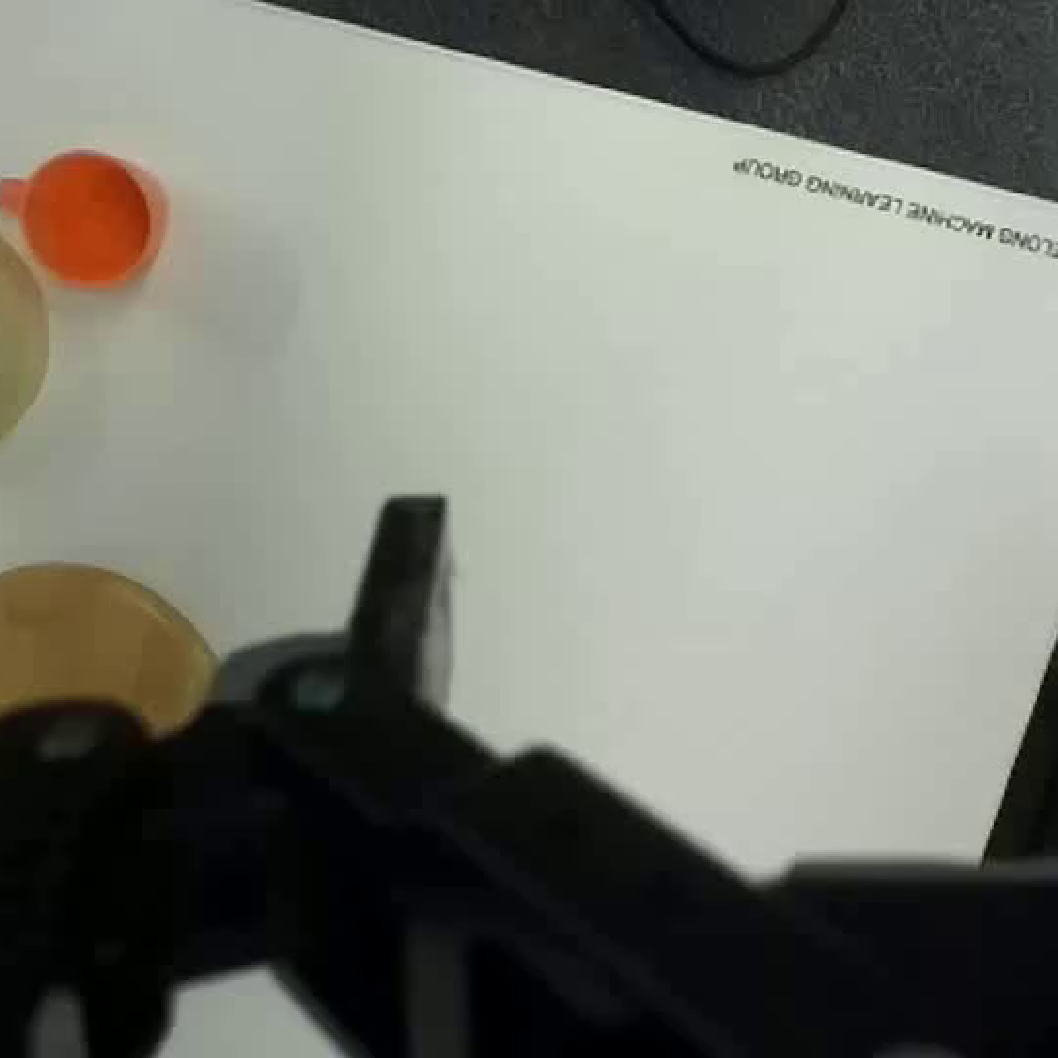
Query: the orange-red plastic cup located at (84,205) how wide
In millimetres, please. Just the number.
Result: 63
